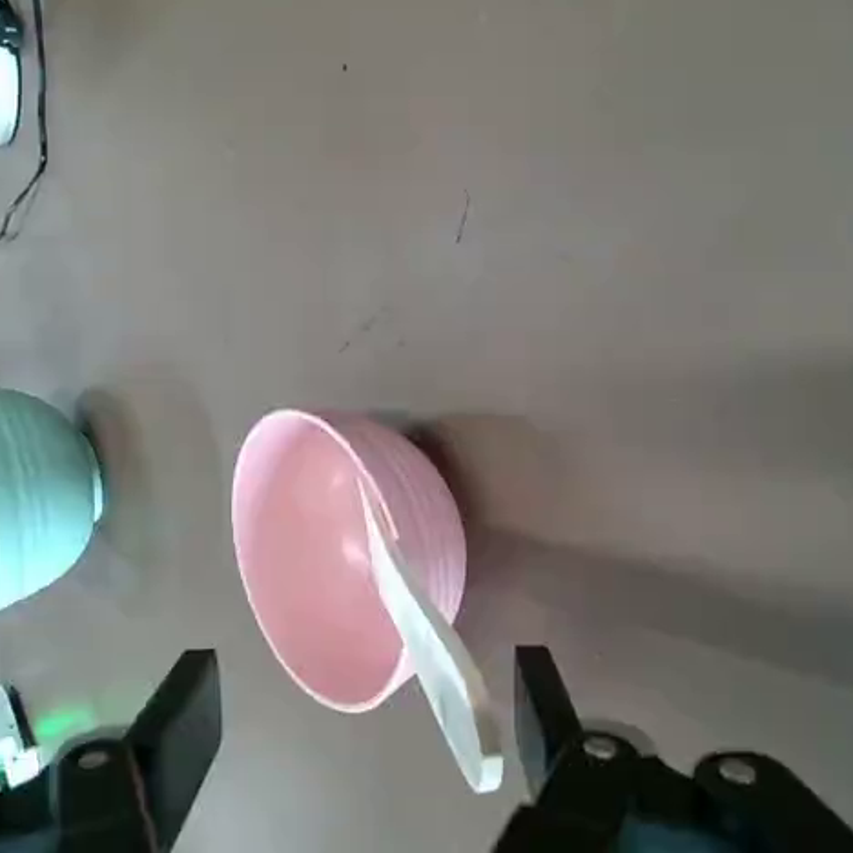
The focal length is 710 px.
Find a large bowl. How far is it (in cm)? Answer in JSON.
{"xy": [20, 469], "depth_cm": 55.2}
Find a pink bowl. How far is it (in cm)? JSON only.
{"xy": [301, 538], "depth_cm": 32.9}
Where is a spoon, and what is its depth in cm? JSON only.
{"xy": [451, 678], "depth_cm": 16.7}
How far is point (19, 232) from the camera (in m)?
0.729
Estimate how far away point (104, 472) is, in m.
0.626
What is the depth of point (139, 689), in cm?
64.2
